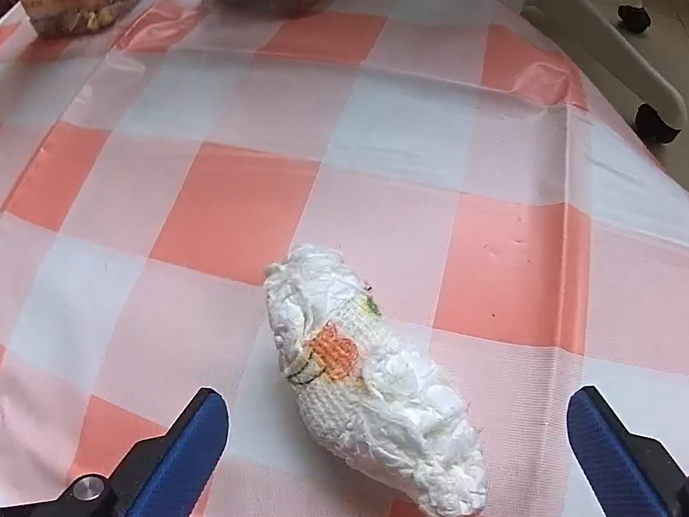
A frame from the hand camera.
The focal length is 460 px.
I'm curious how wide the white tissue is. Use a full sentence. The white tissue has a width of 3.7 cm.
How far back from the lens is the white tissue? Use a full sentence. Looking through the camera, the white tissue is about 11.1 cm away.
